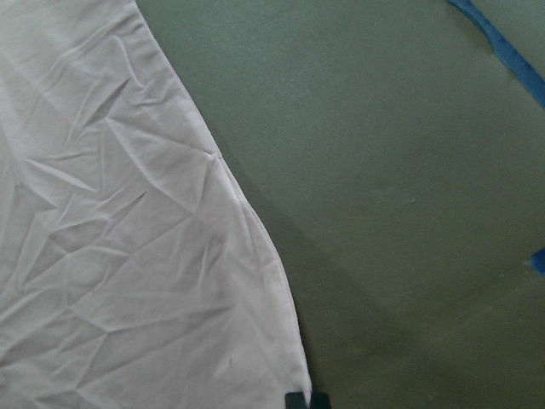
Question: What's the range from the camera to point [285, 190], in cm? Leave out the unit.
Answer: 21.3

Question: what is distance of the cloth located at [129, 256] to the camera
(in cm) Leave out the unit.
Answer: 21.7

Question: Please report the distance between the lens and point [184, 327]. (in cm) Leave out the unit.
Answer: 20.3

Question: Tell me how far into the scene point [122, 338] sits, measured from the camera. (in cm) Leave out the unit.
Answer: 20.7

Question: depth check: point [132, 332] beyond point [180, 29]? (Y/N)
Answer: N

